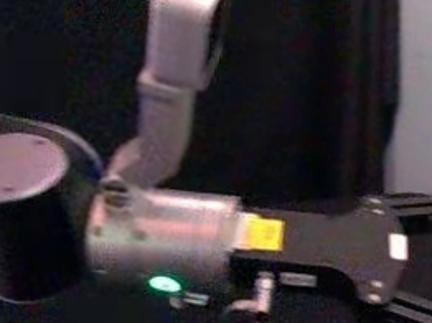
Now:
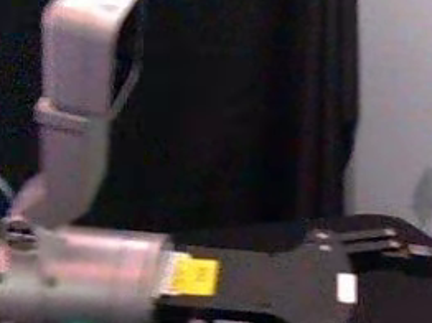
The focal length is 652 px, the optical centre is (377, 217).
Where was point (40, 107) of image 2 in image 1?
[141, 79]
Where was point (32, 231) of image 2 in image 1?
[126, 190]
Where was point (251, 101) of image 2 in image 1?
[297, 83]
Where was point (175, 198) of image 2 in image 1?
[224, 176]
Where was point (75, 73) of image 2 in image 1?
[173, 50]
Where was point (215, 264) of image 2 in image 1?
[281, 224]
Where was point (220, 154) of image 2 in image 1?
[266, 134]
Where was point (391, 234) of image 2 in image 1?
out of view
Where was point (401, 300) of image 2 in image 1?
out of view
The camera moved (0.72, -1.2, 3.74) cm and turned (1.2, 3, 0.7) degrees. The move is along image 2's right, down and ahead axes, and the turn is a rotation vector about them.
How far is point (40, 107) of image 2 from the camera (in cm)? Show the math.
In image 1: (141, 79)
Lens distortion: small
Corrected for the turn = (141, 79) rotated by (-1.2, -3, -0.7) degrees = (101, 94)
Disparity in x = 101 - 40 = 61 px
Pixels from centre = 101 - 377 = -276 px
Depth = (focal length * move right - pixels from centre * move ahead) / disparity = (652 * 0.72 - (-276) * 3.74) / 61 = (469.44 - (-1032.24)) / 61 = 1501.68 / 61 = 24.6 cm
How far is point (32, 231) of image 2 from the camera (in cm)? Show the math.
In image 1: (126, 190)
Lens distortion: small
Corrected for the turn = (126, 190) rotated by (-1.2, -3, -0.7) degrees = (86, 207)
Disparity in x = 86 - 32 = 54 px
Pixels from centre = 86 - 377 = -291 px
Depth = (focal length * move right - pixels from centre * move ahead) / disparity = (652 * 0.72 - (-291) * 3.74) / 54 = (469.44 - (-1088.34)) / 54 = 1557.78 / 54 = 28.8 cm
